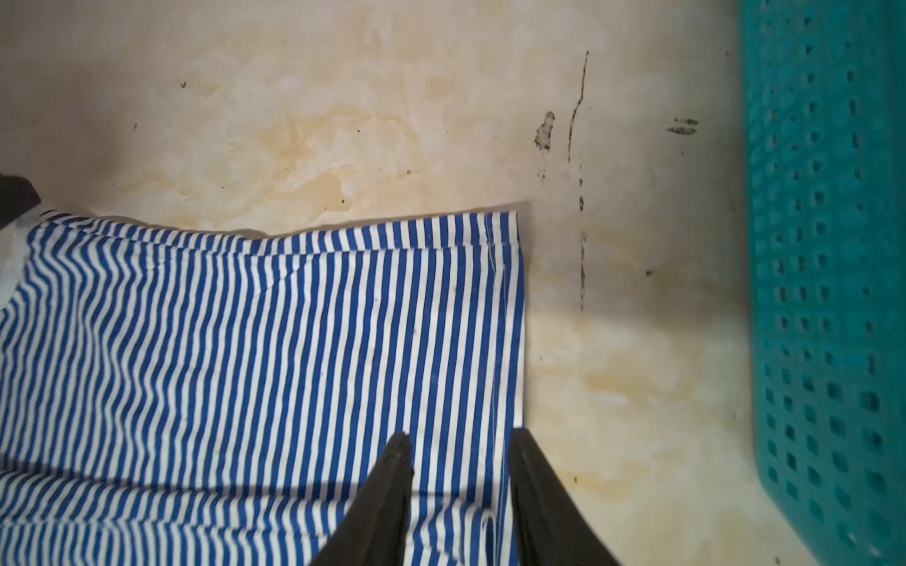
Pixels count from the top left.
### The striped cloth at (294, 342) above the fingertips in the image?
yes

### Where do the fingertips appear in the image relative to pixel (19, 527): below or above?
above

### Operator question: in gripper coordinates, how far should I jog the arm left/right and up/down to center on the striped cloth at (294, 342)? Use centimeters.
left 10.4 cm, then down 3.7 cm

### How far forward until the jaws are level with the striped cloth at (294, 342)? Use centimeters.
10.4 cm

